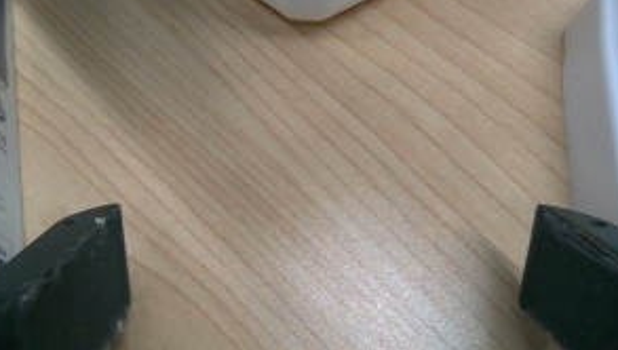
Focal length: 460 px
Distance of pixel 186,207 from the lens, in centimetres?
About 11 centimetres
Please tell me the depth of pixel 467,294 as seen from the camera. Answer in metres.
About 0.10 metres
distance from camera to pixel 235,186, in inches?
About 5 inches
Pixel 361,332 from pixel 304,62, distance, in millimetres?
About 78 millimetres
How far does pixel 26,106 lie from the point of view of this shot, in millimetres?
About 124 millimetres
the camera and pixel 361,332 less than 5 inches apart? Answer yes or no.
Yes
